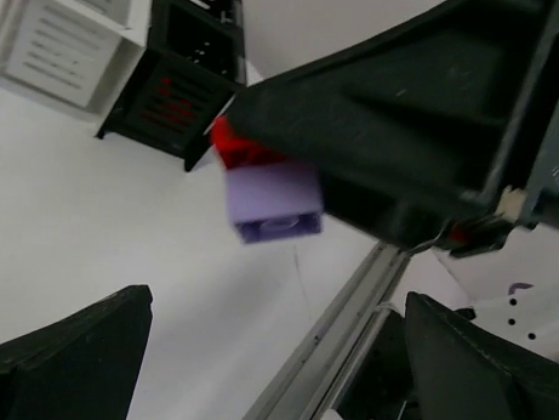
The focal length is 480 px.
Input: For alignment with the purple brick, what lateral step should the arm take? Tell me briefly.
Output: Maybe 0.1 cm to the left.
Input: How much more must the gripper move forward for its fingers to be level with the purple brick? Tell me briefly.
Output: Roughly 3.1 cm.
